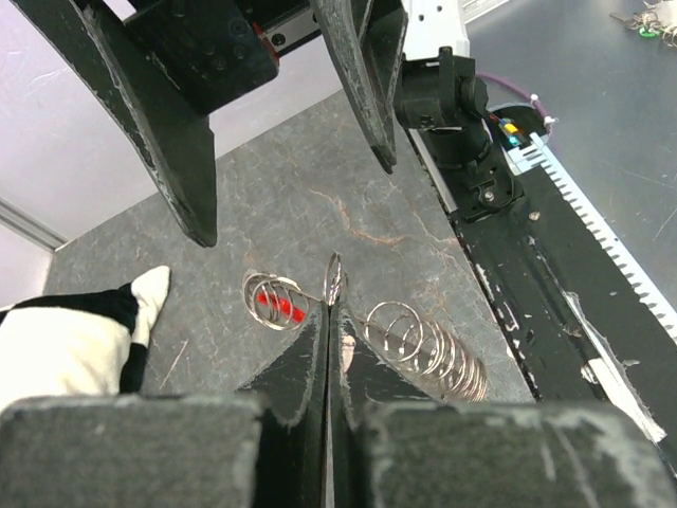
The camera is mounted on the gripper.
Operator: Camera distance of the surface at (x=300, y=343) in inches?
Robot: 4.3
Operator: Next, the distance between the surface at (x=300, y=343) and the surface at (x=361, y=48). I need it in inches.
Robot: 3.5
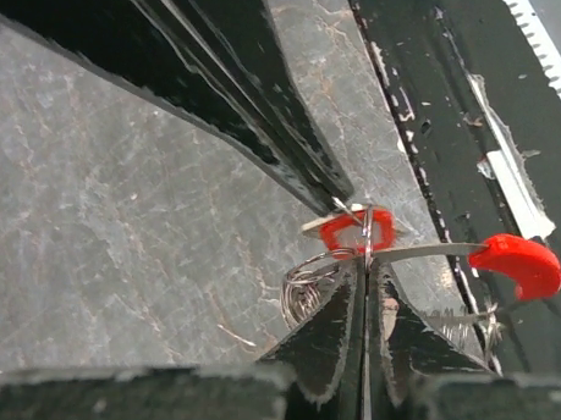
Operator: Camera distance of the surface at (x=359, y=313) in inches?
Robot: 4.1
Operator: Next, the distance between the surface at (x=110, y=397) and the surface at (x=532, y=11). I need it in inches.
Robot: 17.1
